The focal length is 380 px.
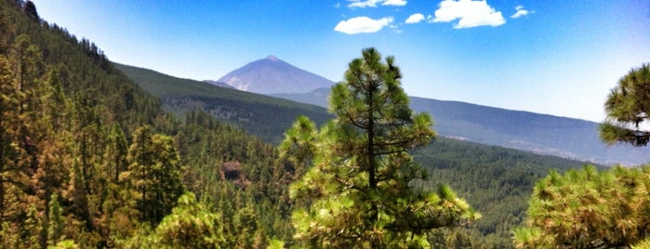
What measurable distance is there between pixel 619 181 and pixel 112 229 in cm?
4804

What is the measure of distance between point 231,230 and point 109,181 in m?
23.8

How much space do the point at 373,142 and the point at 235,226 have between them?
70517 millimetres

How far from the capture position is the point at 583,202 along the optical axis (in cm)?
860

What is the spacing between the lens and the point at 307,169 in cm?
937

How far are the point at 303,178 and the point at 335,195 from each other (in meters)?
0.89

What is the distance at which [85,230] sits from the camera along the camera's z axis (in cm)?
4566

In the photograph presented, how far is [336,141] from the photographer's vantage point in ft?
28.2

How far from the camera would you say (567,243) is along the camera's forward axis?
8898 mm

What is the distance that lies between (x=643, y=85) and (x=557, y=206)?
10.8 feet

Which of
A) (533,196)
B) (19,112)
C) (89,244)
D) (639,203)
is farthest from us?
(19,112)

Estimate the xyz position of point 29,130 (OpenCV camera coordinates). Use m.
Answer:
(-39.57, 0.81, 50.50)

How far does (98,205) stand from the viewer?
49.7 metres

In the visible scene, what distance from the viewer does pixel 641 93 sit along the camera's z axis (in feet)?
26.9

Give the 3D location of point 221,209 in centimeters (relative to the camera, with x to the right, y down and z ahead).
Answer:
(-2115, 1743, 7731)

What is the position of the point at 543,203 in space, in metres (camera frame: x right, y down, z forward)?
(5.42, 1.95, 9.36)

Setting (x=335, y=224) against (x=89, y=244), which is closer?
(x=335, y=224)

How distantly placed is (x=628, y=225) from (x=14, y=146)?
53.5m

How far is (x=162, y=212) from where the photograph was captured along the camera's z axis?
152ft

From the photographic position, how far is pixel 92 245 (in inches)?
1662

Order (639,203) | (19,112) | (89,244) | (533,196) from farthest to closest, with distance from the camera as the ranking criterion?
(19,112) > (89,244) > (533,196) > (639,203)

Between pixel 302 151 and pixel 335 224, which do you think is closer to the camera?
pixel 335 224

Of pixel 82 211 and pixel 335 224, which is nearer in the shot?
pixel 335 224
